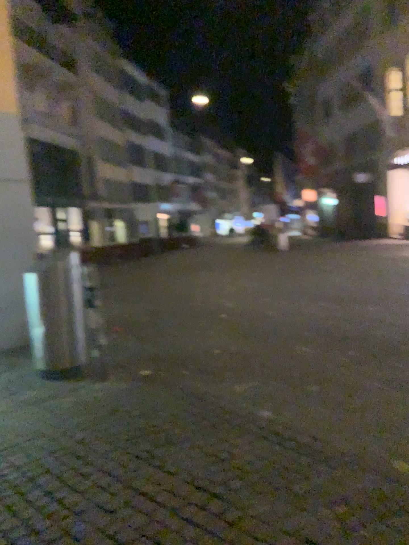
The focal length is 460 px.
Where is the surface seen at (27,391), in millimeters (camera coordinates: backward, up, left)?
(-4285, -1165, 1636)

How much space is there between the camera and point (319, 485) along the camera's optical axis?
2.52 metres

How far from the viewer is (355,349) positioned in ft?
15.6

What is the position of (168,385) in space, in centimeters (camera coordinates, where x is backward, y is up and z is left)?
(-417, -108, 32)

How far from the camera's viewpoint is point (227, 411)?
355 cm

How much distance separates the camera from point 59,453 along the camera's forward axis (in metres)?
3.08

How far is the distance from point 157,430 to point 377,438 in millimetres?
1489

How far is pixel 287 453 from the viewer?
9.42 feet

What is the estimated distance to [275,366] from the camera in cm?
444

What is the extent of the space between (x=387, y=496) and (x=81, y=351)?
10.5ft

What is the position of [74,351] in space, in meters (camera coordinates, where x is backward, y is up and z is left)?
(-4.64, -0.85, 1.30)

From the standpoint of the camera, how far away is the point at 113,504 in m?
2.49

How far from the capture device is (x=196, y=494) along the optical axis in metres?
2.52

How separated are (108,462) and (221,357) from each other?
2.07m

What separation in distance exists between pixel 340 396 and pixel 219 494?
153 cm

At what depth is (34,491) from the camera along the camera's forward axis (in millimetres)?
2682
